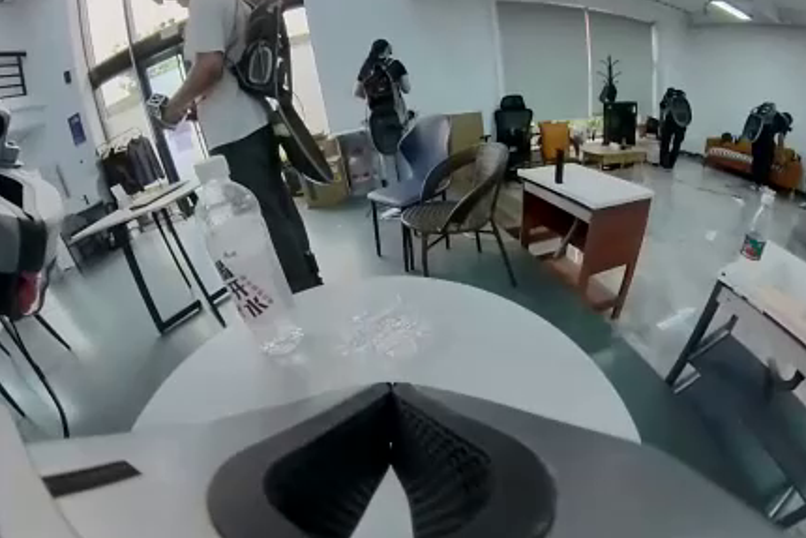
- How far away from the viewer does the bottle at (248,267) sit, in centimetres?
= 25.9
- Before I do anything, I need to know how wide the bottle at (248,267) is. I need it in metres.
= 0.058
